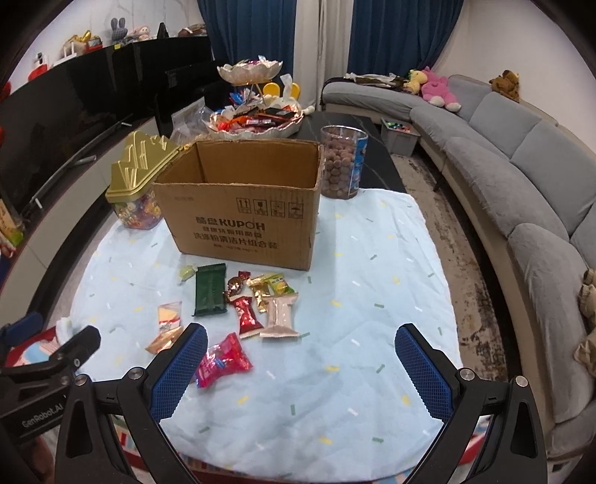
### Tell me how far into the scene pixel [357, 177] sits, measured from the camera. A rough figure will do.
45 cm.

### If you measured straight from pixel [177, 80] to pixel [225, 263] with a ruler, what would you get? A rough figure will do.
181 cm.

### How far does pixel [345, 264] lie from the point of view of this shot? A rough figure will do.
37 cm.

